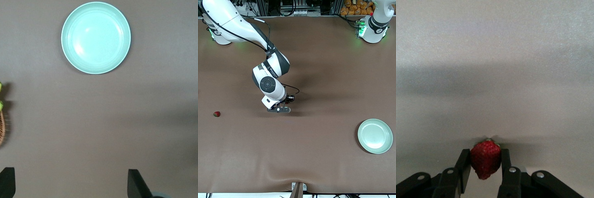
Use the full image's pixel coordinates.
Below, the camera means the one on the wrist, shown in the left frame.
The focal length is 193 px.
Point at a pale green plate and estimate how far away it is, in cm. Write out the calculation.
Position in the image: (95, 38)
Edges: (70, 63), (121, 12)
Size in pixels = √((121 − 70)² + (63 − 12)²) = 72 px
Actual size ≈ 19.9 cm
Distance = focal length × actual size / size in pixels = 193 × 19.9 / 72 = 53.3 cm
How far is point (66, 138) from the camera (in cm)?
63.3
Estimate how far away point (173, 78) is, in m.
0.582
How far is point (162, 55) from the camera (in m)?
0.571
